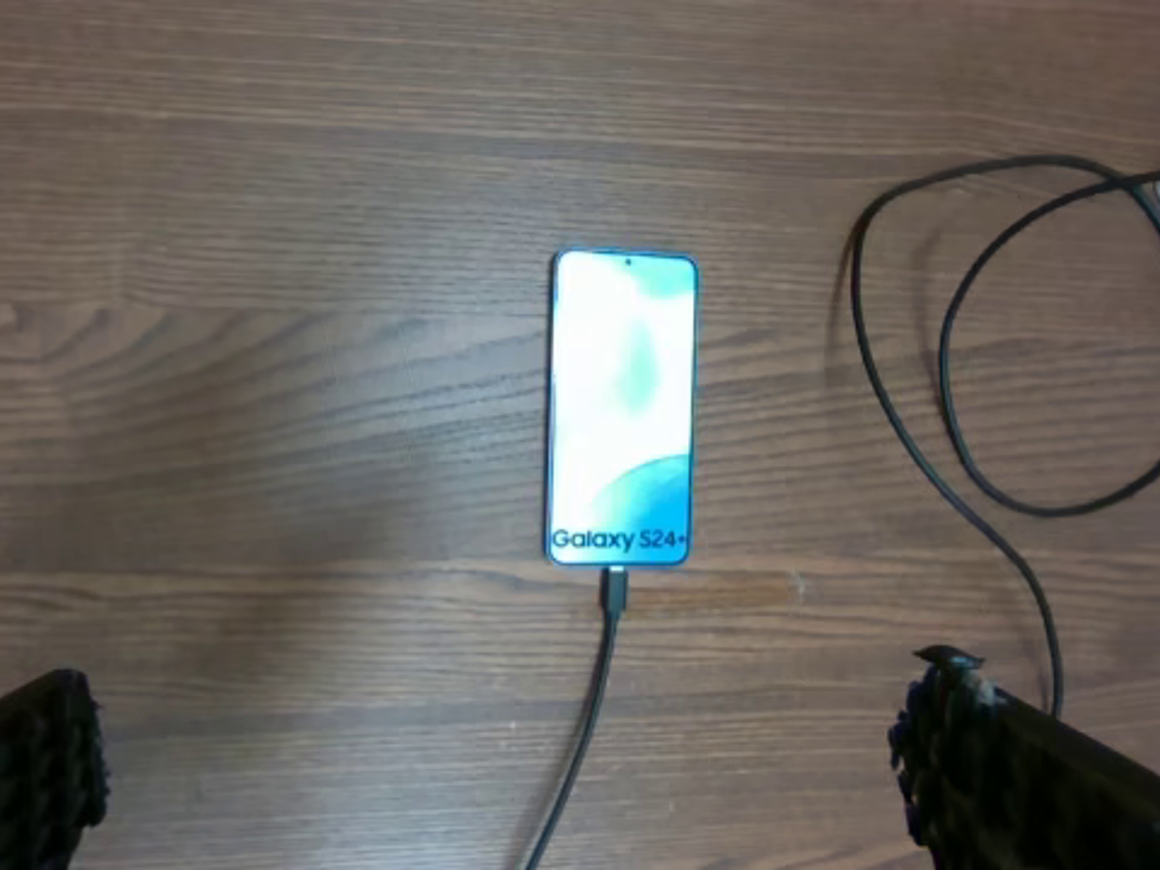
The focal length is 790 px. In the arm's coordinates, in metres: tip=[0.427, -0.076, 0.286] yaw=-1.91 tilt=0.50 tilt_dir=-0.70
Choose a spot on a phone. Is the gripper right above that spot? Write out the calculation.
Phone: pixel (624, 291)
Spot straight below the gripper: (360, 507)
Offset right in the image: about 0.129 m
Offset up in the image: about 0.109 m
Image right, in the arm's axes = (cos(yaw), sin(yaw)) = (cos(-1.91), sin(-1.91)) = (-0.333, -0.943)
Image up, in the arm's axes = (-sin(yaw), cos(yaw)) = (0.943, -0.333)
Move = offset right * image right + offset up * image up = 0.129 * (-0.333, -0.943) + 0.109 * (0.943, -0.333) = (0.060, -0.158) m
New position = tip + move = (0.427, -0.076) + (0.060, -0.158) = (0.487, -0.234) m
Length of the move = sqrt(0.060^2 + (-0.158)^2) = 0.169 m
Lined up (within 0.02 m)? 0.169 >= 0.02, so no
